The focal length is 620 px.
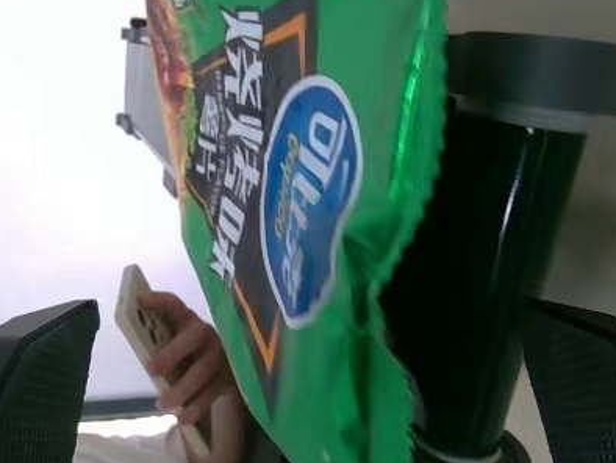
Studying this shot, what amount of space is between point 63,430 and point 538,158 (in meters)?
0.096

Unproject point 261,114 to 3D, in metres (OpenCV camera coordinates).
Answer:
(-0.010, -0.025, 0.132)

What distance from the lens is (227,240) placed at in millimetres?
160

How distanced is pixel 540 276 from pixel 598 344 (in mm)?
46

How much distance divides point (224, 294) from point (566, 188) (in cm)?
9.0

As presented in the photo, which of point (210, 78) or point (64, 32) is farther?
point (64, 32)

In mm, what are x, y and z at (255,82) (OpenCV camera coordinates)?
(-12, -33, 136)

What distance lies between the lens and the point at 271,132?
0.419ft

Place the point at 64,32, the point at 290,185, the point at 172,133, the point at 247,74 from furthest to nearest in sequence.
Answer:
the point at 64,32 > the point at 172,133 > the point at 247,74 > the point at 290,185

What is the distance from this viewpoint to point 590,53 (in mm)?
112

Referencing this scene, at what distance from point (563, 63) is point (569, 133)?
1.4 cm

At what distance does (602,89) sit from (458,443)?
0.079 m

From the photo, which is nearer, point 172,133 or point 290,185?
point 290,185

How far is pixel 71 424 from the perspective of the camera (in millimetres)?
86

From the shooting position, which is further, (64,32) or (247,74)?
(64,32)

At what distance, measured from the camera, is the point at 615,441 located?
0.261ft

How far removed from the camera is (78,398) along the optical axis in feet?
0.295

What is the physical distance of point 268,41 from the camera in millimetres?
127

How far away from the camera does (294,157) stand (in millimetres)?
115

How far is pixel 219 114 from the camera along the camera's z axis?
0.529 ft

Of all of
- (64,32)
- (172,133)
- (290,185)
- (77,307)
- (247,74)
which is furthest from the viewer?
(64,32)

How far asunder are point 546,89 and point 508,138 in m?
0.011

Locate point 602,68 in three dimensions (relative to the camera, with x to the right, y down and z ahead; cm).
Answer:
(5.1, -2.8, 11.2)
